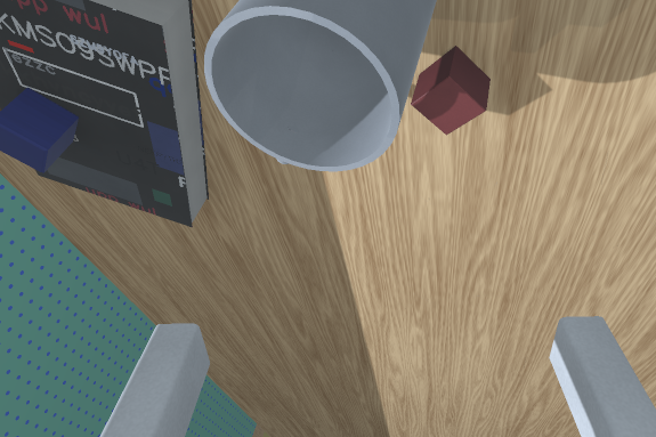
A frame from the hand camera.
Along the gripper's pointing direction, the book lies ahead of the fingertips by 201 millimetres.
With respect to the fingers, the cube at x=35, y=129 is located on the left.
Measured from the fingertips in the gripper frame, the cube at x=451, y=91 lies 41 millimetres to the right, 18 millimetres up and 149 millimetres forward.
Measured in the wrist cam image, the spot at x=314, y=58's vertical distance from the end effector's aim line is 33 millimetres up.
